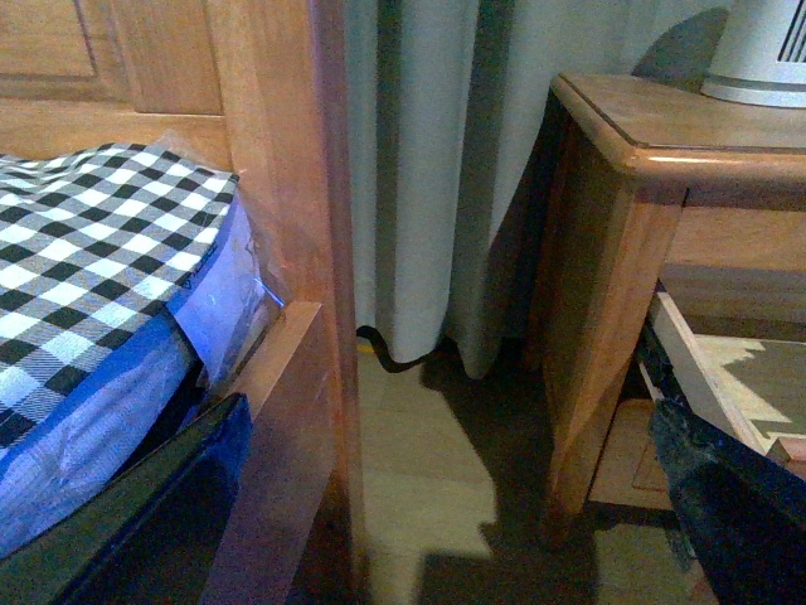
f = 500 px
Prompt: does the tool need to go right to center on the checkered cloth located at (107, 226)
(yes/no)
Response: No.

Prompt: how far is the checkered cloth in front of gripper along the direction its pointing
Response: Approximately 142 mm.

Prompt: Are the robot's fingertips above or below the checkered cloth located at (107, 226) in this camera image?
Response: Below.

